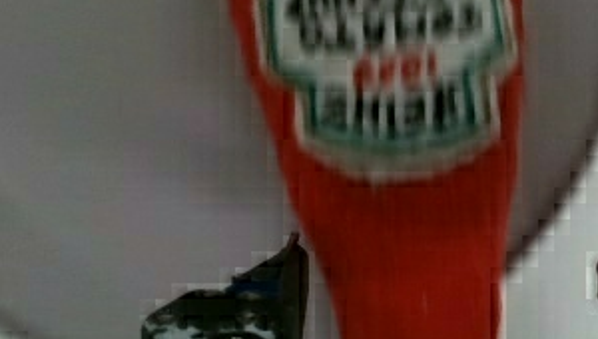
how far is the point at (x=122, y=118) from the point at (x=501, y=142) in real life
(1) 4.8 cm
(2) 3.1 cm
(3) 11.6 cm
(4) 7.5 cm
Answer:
(3)
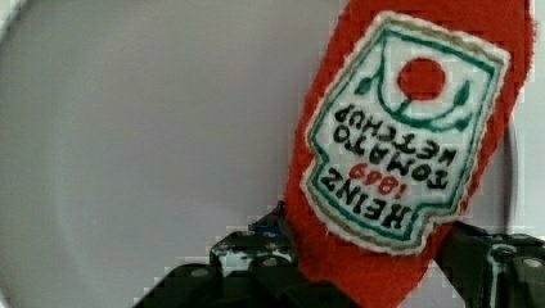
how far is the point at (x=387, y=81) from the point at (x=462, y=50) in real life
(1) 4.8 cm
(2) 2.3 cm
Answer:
(2)
